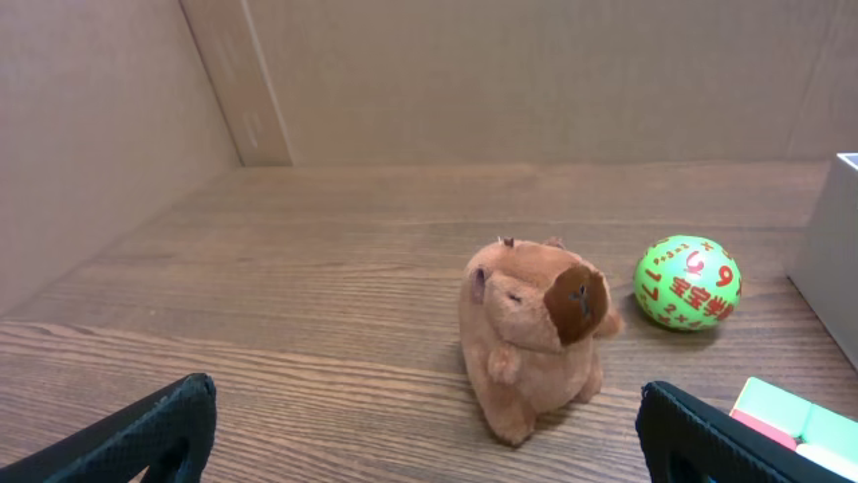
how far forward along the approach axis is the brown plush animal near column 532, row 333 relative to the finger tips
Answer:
10.3 centimeters
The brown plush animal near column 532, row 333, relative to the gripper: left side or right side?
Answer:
right
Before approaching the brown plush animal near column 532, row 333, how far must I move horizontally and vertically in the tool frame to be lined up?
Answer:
5.1 centimeters right, 6.3 centimeters down
